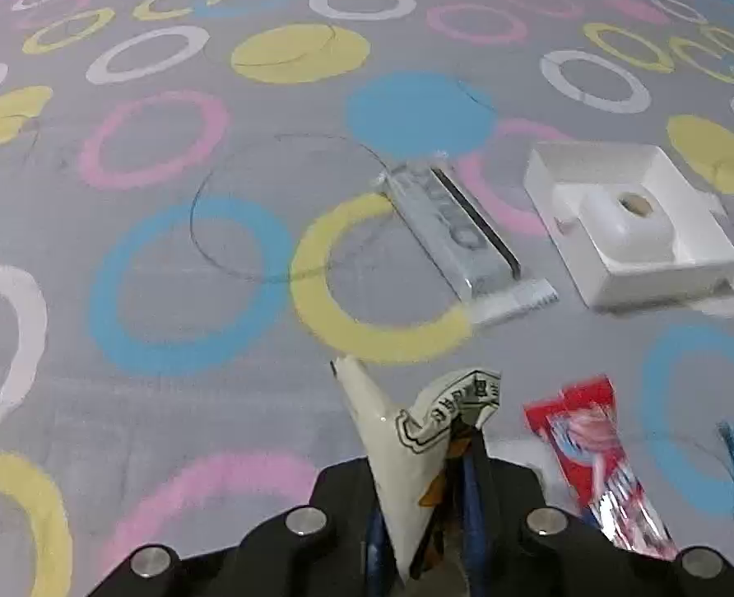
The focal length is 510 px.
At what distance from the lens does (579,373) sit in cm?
20.9

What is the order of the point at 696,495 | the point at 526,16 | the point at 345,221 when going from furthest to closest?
the point at 526,16 > the point at 345,221 > the point at 696,495

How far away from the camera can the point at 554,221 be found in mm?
252

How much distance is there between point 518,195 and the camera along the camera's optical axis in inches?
10.93

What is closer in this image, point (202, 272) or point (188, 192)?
point (202, 272)

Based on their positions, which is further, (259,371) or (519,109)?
(519,109)

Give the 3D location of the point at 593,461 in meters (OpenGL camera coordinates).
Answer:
(0.080, -0.059, -0.162)

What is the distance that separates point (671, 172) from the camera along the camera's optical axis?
0.875ft

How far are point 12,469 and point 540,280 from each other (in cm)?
26.0

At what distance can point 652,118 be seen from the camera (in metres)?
0.348

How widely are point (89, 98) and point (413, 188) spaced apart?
0.270m

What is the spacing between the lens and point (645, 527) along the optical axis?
0.140 meters

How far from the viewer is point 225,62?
14.03 inches

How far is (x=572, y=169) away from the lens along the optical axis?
0.278 m

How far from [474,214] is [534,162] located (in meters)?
0.053

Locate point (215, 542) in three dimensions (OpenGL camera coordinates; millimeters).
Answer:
(-56, -86, -160)

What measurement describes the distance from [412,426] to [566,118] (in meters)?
0.322
